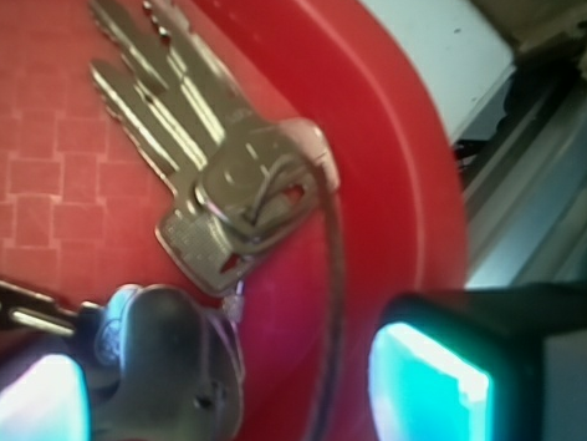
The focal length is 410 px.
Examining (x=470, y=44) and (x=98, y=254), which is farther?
(x=470, y=44)

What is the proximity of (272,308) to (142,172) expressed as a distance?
0.04 m

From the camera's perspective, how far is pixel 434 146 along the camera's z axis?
76 millimetres

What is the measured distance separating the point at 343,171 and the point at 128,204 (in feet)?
0.14

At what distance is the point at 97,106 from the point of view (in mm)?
74

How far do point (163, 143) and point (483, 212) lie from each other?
0.07m

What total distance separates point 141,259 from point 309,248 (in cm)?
3.3

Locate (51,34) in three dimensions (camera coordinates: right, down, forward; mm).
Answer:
(-47, -37, 73)

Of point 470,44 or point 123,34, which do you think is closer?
point 123,34

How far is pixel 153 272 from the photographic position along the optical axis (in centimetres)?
7.5

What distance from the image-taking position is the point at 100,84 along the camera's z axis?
0.07 m

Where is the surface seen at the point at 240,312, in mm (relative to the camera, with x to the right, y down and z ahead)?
(-10, 18, 79)

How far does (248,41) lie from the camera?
82 mm

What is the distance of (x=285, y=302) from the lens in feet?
0.27

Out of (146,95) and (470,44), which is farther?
(470,44)

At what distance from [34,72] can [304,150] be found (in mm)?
55

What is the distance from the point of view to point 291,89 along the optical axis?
0.08m

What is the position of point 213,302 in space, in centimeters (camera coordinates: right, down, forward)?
(-1.5, 1.5, 7.7)

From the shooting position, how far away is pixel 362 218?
0.08 metres

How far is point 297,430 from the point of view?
7.6 centimetres

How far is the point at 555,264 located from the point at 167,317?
82 mm
